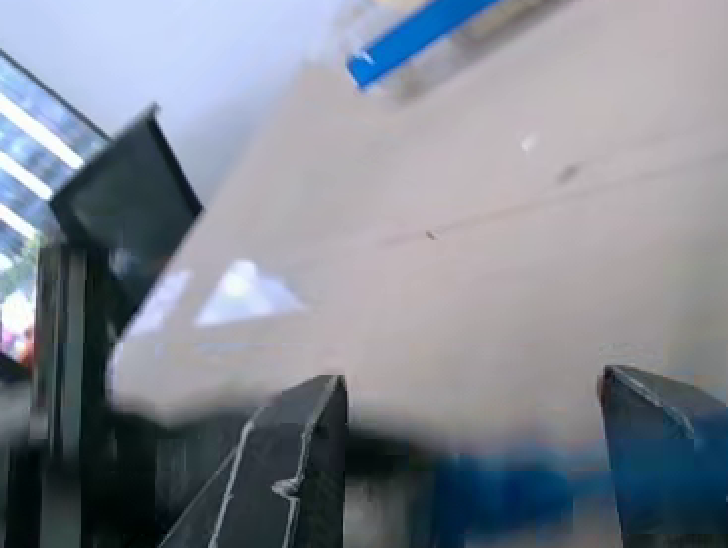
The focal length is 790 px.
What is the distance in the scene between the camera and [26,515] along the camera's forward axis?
5.54 inches

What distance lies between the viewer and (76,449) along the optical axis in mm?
142

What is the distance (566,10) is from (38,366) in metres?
0.379

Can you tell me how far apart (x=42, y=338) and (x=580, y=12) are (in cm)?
36.5

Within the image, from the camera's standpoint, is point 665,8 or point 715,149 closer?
point 715,149

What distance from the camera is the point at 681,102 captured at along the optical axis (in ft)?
1.008

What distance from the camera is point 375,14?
0.490m

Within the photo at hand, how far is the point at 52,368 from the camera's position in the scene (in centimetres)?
14.8

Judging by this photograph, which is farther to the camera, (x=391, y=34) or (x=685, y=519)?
(x=391, y=34)

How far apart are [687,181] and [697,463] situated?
22.9 cm

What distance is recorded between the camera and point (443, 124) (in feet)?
1.528

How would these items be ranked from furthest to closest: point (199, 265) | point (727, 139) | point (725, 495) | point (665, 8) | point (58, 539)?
point (199, 265), point (665, 8), point (727, 139), point (58, 539), point (725, 495)

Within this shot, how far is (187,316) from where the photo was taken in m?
0.588

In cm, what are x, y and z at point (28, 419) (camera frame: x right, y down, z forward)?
(-6.2, 2.7, 14.5)

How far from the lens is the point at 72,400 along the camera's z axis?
0.478 ft

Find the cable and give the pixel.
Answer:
[566,477]

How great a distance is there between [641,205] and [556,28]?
0.186 m

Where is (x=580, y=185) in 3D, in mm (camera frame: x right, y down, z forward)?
(90, -36, 322)
